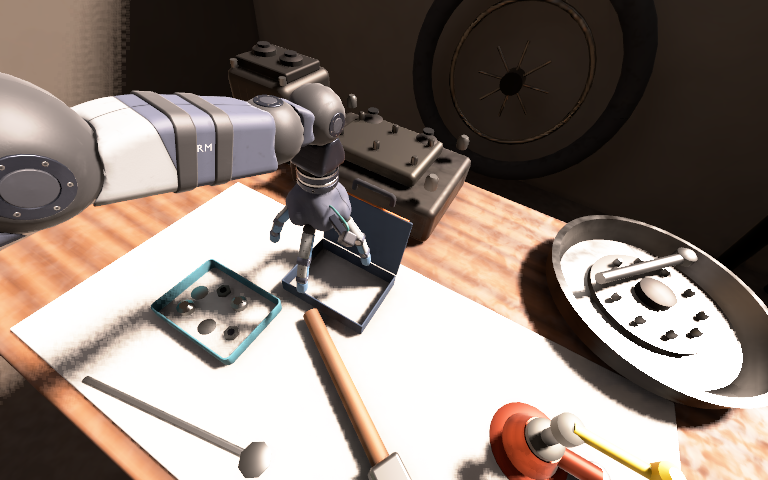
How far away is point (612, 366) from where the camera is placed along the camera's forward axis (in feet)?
1.84

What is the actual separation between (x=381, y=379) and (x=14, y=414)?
1.45 meters

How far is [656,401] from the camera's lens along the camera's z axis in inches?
21.30

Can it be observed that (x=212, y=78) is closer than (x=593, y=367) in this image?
No

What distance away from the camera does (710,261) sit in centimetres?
71.3

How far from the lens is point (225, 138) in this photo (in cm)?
25.9

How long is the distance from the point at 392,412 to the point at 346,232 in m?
0.29

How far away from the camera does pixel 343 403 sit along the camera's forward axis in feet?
1.54

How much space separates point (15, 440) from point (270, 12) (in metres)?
2.93

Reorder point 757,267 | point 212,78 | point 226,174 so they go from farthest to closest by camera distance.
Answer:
point 212,78 > point 757,267 > point 226,174

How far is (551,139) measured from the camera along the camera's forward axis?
2080 mm

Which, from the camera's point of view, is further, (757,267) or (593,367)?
(757,267)

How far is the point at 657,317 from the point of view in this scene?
2.038 ft

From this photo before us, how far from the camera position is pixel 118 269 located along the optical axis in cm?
59.8

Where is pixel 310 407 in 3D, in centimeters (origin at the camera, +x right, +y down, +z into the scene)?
(-11.3, 25.7, 47.7)

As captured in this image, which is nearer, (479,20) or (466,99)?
(479,20)

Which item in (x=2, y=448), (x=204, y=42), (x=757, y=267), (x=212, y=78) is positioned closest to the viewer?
(x=2, y=448)

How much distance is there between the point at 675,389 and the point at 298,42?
9.897 ft

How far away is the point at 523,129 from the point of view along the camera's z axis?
2.13 m

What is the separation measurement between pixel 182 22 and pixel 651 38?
8.997ft

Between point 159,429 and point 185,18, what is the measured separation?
8.868ft

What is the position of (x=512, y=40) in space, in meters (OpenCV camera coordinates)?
(0.764, -1.186, 1.850)

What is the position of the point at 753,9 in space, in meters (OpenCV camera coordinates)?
(1.615, -1.008, 1.361)
